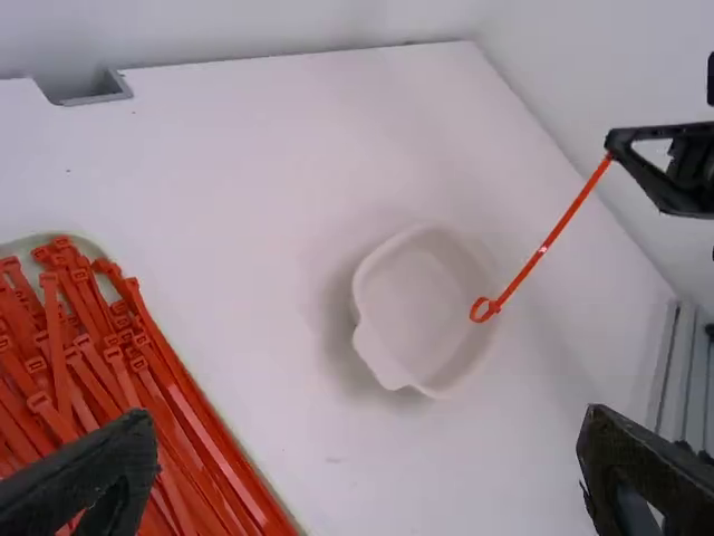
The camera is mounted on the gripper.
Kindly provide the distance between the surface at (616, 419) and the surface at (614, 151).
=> about 12 inches
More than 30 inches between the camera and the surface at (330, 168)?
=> no
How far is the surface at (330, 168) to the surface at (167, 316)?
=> about 10 inches
